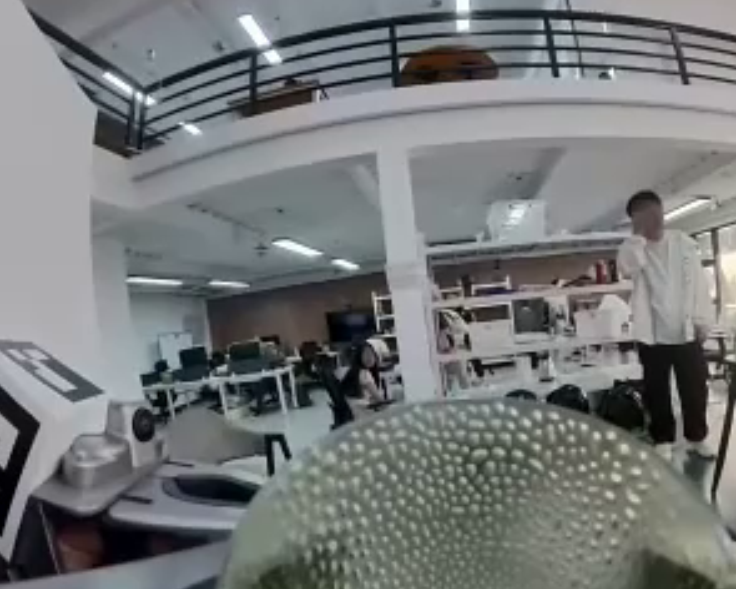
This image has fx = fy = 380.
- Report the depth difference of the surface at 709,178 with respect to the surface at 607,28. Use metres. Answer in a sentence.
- Along the viewing axis, the surface at 709,178 lies beyond the surface at 607,28 by 0.67 metres.
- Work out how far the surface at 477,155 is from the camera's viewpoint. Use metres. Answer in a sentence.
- Looking through the camera, the surface at 477,155 is about 3.61 metres away.
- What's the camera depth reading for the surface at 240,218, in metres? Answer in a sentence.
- Along the camera's viewing axis, the surface at 240,218 is 5.04 metres out.
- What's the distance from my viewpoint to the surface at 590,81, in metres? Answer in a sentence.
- The depth at the surface at 590,81 is 2.44 metres.
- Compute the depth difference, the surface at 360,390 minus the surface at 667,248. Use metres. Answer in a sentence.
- Behind the surface at 667,248, at a greater camera distance, sits the surface at 360,390, by 1.51 metres.
